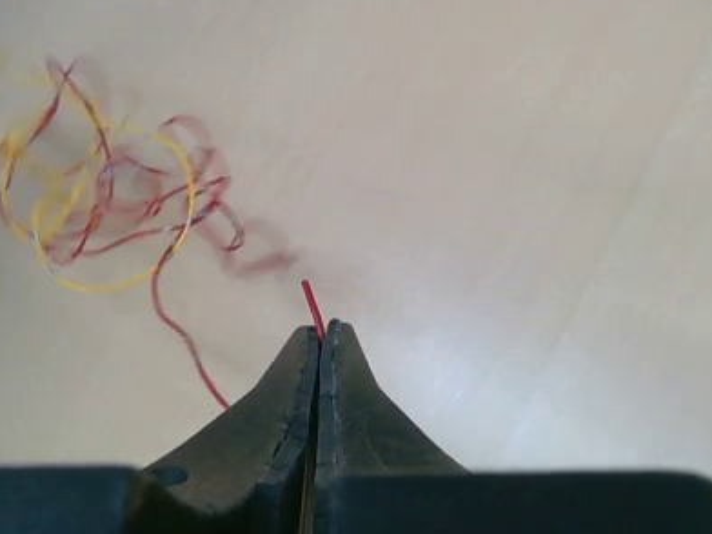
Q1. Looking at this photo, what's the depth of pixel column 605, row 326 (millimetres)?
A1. ~276 millimetres

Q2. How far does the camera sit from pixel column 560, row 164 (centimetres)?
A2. ~30.9 centimetres

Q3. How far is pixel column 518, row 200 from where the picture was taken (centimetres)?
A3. ~31.0 centimetres

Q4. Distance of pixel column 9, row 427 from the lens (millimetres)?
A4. ~375 millimetres

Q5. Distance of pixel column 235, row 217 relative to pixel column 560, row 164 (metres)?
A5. ~0.163 metres

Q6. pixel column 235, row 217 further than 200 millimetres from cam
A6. yes

